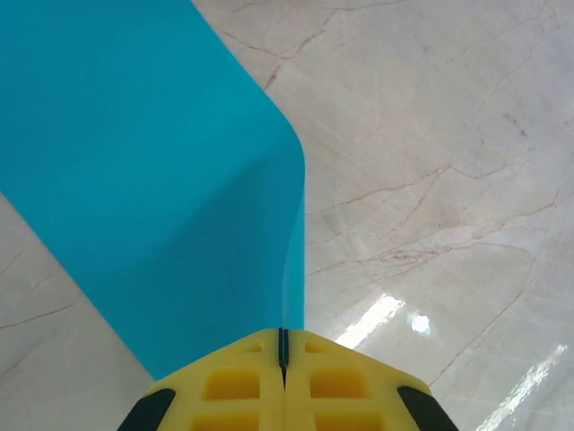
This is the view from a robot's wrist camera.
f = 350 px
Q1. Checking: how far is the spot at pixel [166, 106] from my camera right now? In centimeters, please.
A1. From where the picture was taken, the spot at pixel [166, 106] is about 13.0 centimeters away.

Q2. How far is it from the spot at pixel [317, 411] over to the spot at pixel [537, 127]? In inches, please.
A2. Measured point to point, the spot at pixel [317, 411] and the spot at pixel [537, 127] are 7.5 inches apart.

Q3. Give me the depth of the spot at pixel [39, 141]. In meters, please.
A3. Looking through the camera, the spot at pixel [39, 141] is about 0.119 meters away.

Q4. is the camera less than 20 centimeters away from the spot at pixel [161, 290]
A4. Yes.

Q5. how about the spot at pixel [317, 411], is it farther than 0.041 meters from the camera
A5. Yes.

